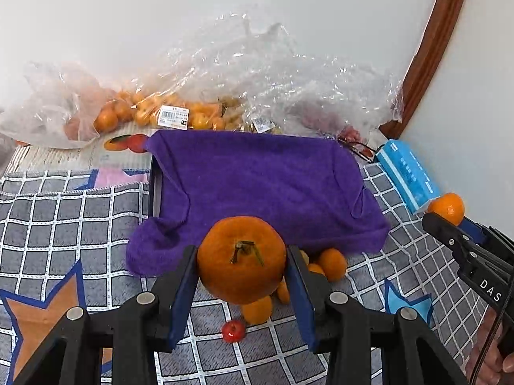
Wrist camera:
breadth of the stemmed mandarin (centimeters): 3.8
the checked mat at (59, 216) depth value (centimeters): 25.5
